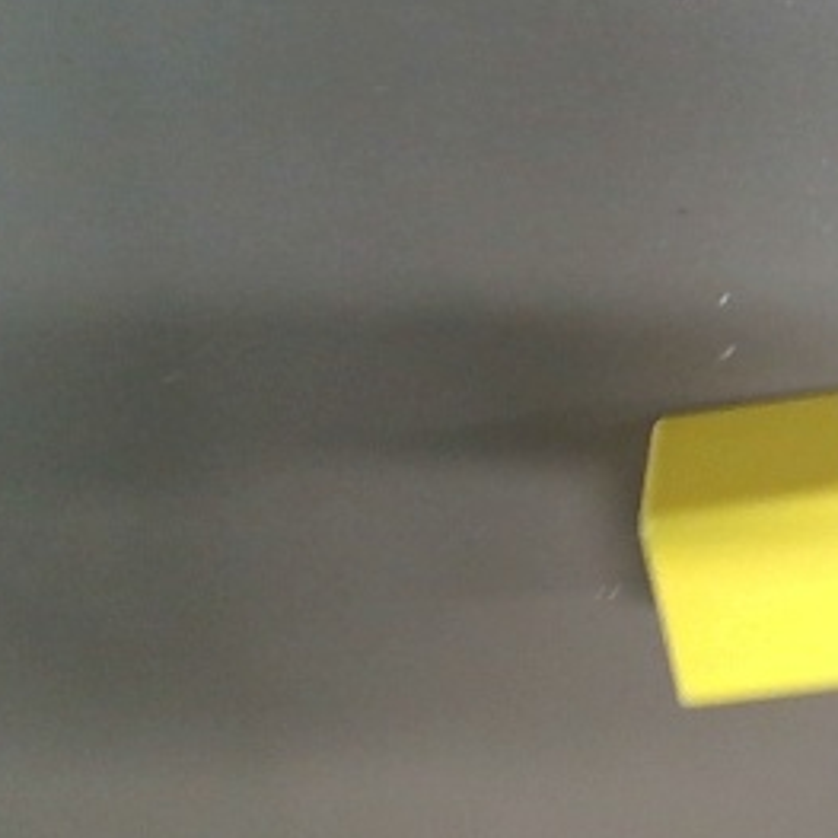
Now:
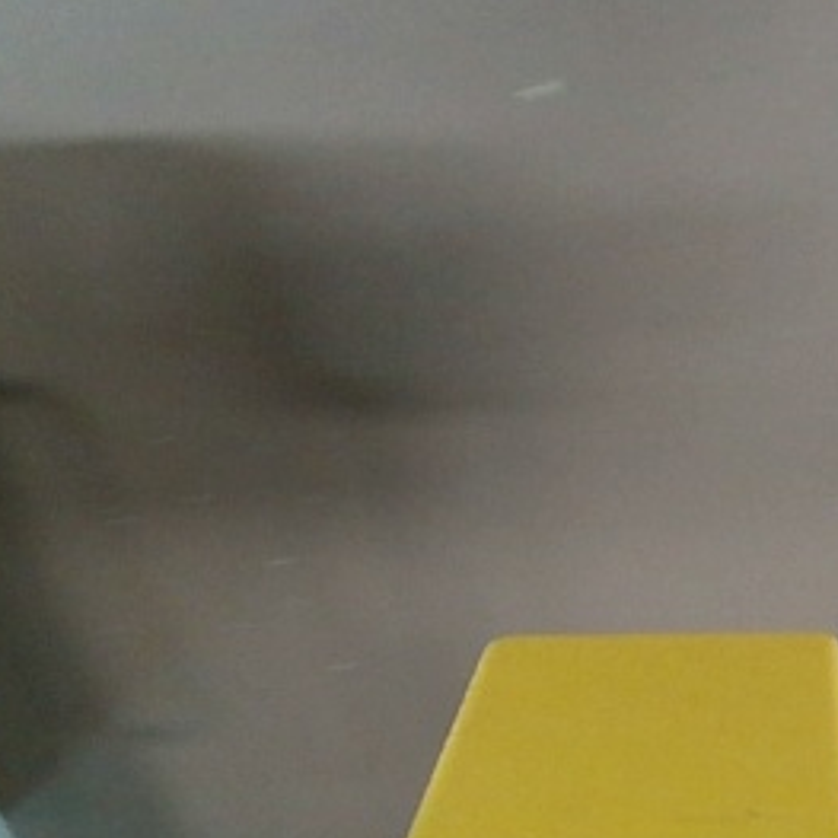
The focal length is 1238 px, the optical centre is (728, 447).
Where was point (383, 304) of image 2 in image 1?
out of view
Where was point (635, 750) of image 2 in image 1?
moved
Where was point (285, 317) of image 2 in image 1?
out of view
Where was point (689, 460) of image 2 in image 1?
out of view
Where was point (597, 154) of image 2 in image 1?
out of view
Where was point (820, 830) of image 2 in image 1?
moved
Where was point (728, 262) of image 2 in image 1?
out of view
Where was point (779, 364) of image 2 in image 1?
out of view
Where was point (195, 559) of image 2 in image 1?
out of view
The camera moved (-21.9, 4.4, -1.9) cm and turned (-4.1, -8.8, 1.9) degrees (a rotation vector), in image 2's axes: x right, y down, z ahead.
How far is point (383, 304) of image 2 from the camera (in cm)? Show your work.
Same point in image 1: out of view, so can't triangulate
Depth: about 40.5 cm
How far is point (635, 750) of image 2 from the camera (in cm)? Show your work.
Same point in image 1: it moved, so can't triangulate
Depth: about 15.2 cm
